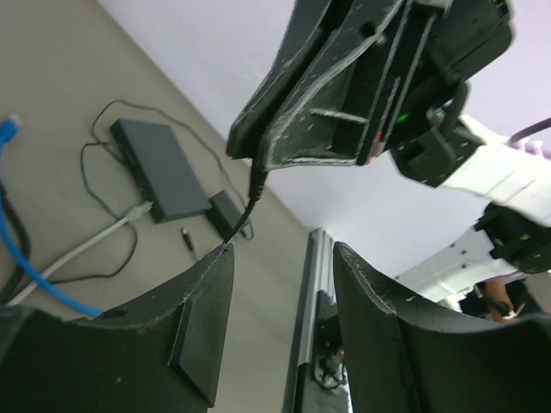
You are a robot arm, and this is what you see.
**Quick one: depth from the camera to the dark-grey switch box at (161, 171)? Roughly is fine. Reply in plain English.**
49 centimetres from the camera.

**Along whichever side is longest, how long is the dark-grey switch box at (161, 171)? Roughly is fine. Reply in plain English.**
I'd guess 16 centimetres.

